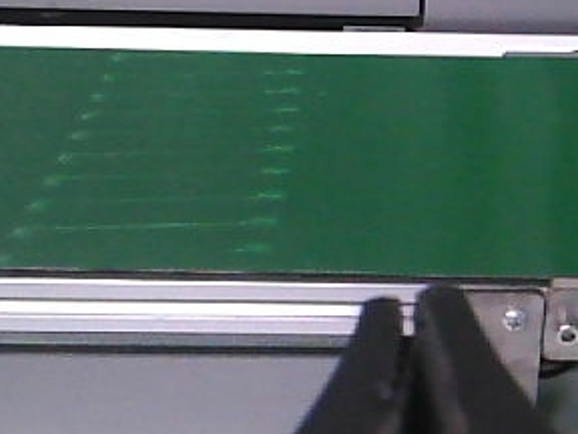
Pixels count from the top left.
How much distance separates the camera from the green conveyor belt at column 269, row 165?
~353 millimeters
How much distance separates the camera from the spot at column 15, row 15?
~637 millimeters
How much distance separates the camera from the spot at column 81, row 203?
~339 millimeters
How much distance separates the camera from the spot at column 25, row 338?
~325 millimeters
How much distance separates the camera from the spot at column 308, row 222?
~325 millimeters
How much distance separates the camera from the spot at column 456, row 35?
~602 millimeters
